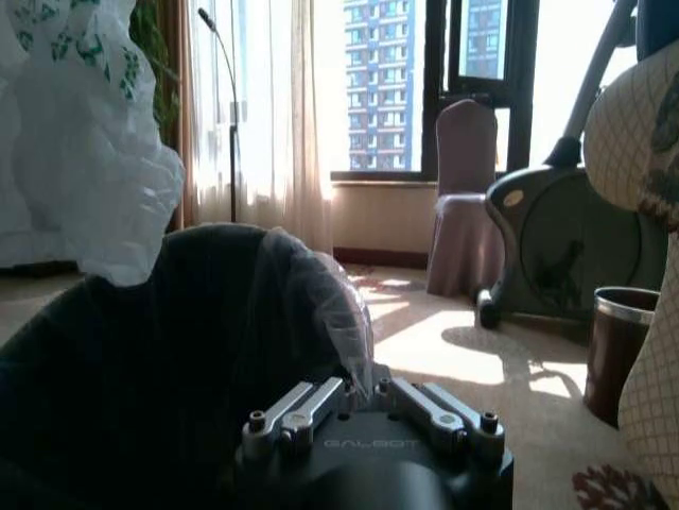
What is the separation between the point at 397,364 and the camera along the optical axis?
4.041 ft

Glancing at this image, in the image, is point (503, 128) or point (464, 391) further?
point (503, 128)

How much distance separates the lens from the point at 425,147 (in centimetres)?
261.1

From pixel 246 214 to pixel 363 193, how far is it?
961 millimetres

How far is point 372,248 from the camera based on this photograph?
268.1cm

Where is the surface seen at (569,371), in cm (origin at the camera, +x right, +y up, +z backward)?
(78.3, -27.8, -118.0)

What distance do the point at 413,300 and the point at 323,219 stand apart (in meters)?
1.03

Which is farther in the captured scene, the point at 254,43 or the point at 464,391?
the point at 254,43

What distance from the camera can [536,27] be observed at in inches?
89.57

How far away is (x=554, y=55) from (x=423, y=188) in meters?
1.06

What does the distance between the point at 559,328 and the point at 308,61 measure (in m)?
2.08

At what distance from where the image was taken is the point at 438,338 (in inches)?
56.65

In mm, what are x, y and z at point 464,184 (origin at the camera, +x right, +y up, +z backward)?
(822, 397, -2316)

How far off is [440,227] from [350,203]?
88.7 centimetres

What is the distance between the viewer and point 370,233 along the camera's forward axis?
2677 mm

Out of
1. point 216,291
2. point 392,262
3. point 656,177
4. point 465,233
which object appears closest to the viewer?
point 216,291

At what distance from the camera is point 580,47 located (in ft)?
7.32

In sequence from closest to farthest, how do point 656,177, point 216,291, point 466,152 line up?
1. point 216,291
2. point 656,177
3. point 466,152

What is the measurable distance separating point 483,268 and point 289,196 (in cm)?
149.7

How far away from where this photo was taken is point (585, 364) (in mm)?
1221

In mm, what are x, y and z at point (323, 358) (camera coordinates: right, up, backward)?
(-11, -43, -210)

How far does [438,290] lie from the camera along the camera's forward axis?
2.00 meters

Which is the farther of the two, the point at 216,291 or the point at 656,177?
the point at 656,177
